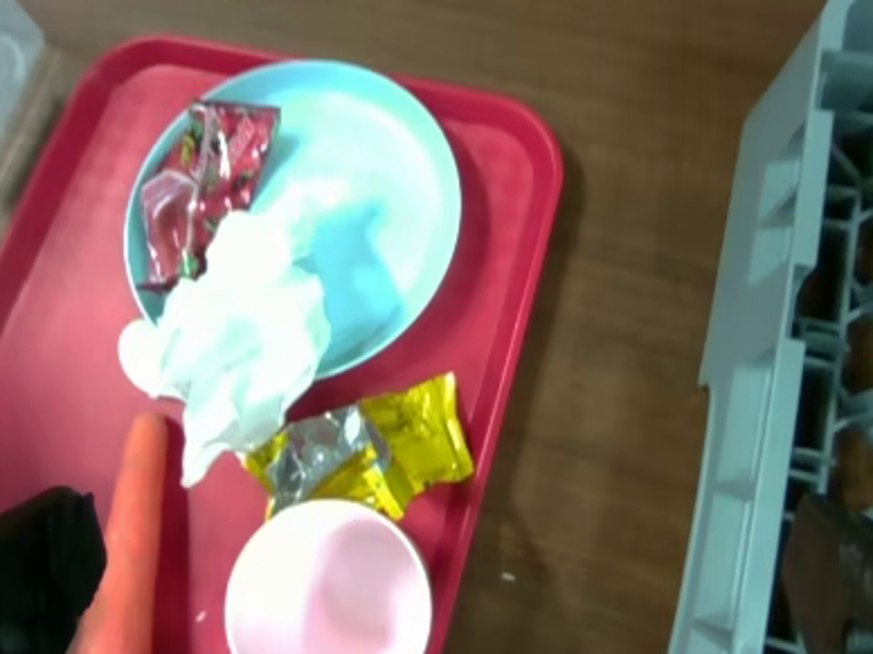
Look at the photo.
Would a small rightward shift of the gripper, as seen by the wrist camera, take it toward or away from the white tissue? Away from
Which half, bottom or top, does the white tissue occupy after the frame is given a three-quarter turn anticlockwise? Top
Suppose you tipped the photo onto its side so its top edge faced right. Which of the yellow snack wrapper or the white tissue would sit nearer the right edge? The white tissue
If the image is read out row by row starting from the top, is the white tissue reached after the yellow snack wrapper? No
